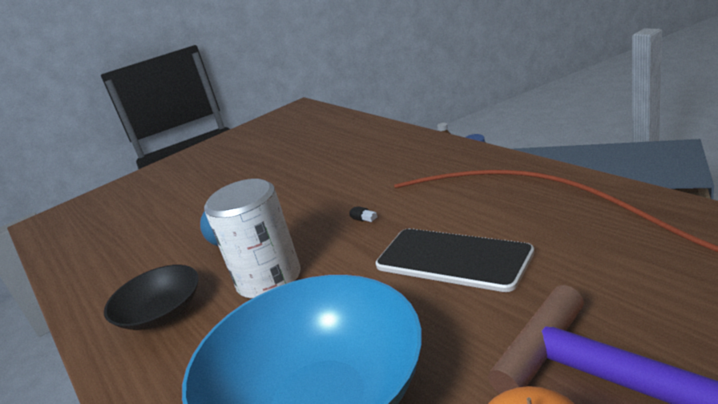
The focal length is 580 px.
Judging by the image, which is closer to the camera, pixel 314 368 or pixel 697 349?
pixel 697 349

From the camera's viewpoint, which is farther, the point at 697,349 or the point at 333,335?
the point at 333,335

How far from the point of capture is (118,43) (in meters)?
2.52

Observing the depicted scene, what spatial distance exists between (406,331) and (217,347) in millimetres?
162

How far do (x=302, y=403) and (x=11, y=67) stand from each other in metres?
2.46

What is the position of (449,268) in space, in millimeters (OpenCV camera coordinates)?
(90, 66, 580)

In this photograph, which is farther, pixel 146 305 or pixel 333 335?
pixel 146 305

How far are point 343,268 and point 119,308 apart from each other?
24.8cm

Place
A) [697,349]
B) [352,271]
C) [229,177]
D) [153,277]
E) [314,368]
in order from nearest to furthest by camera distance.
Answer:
[697,349] < [314,368] < [352,271] < [153,277] < [229,177]

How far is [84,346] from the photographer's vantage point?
61.6 cm

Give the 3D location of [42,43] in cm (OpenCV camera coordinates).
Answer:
(-130.3, -65.2, 240.5)

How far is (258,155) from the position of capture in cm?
98.3

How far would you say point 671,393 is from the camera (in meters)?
0.39

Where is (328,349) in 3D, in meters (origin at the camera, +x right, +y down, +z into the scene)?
(-0.027, 0.132, 0.519)

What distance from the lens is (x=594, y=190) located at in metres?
0.65

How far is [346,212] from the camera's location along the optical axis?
2.438 feet

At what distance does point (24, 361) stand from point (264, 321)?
2.17 metres

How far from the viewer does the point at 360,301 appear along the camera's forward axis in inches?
20.50

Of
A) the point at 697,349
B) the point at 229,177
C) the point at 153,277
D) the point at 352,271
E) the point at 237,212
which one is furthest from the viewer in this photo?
the point at 229,177

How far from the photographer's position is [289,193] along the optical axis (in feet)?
2.72

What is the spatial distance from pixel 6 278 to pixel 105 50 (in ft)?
3.33

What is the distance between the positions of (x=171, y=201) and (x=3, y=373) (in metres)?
1.82

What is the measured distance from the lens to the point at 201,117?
2678mm
